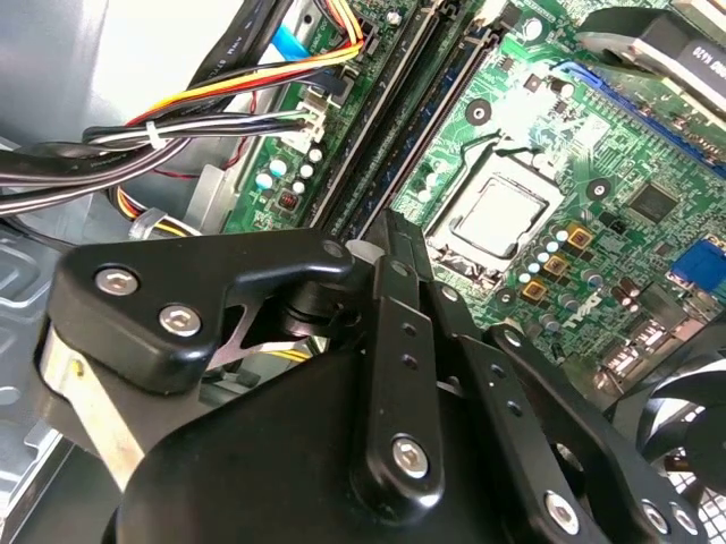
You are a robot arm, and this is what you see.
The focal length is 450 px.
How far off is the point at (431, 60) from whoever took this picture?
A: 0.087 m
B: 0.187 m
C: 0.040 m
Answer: B: 0.187 m
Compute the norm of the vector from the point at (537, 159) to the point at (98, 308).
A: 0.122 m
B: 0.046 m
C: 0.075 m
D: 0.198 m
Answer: D: 0.198 m
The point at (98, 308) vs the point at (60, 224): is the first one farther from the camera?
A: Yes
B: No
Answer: B: No
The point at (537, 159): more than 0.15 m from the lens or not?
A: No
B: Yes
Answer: B: Yes
